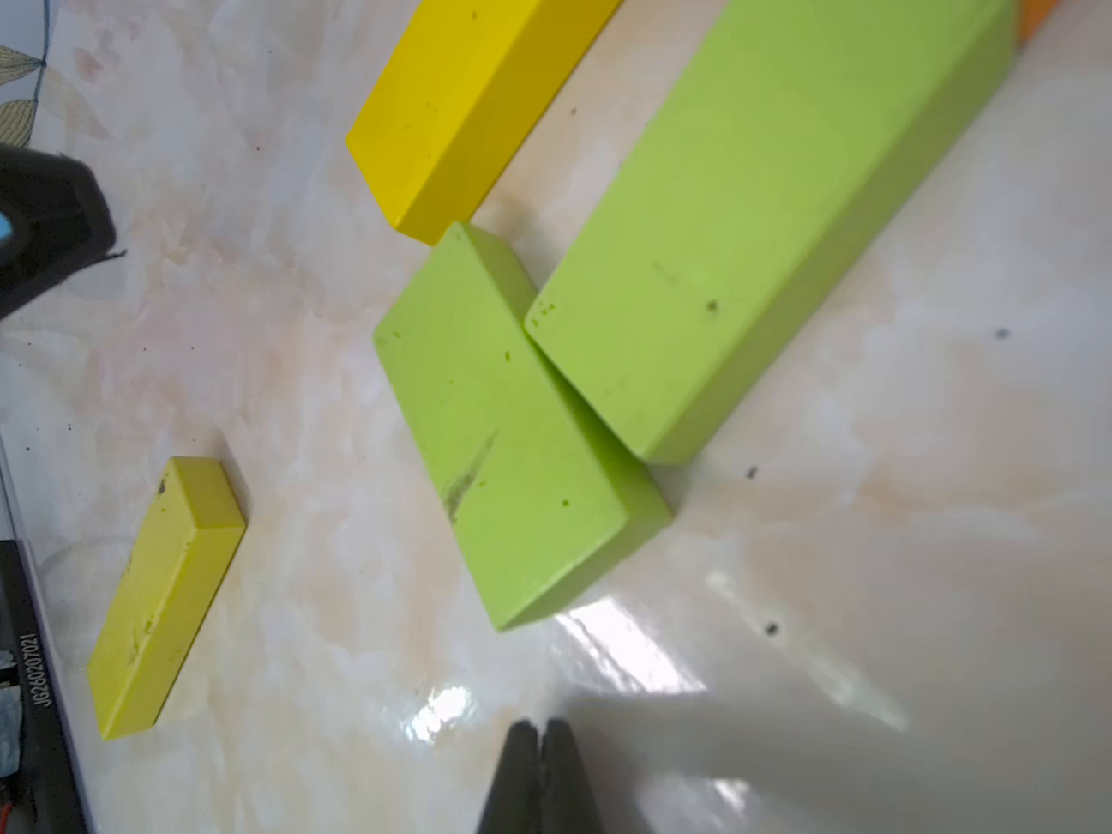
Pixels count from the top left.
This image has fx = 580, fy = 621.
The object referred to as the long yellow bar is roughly 94 mm long.
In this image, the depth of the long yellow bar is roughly 165 mm.
